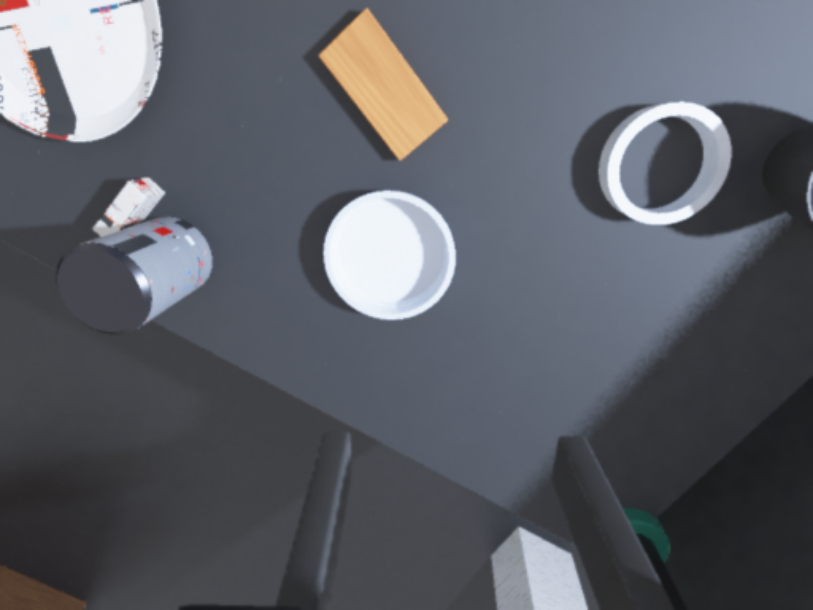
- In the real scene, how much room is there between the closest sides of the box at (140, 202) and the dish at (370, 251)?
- 15.8 centimetres
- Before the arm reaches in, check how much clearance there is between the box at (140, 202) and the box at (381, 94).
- 19.0 centimetres
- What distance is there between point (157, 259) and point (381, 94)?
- 22.2 centimetres
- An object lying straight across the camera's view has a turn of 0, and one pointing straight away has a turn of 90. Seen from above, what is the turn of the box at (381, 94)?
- 51°
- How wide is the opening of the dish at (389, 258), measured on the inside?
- 10.7 centimetres
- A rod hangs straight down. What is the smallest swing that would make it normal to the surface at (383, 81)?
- 0°
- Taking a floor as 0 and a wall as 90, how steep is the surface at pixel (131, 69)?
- 0°
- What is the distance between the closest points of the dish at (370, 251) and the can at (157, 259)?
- 11.4 centimetres
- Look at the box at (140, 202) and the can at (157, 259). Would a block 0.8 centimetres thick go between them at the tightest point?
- no
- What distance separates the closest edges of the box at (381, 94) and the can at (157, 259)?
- 18.9 centimetres
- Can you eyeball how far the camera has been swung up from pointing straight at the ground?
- 22°
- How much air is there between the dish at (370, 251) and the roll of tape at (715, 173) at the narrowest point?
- 13.3 centimetres
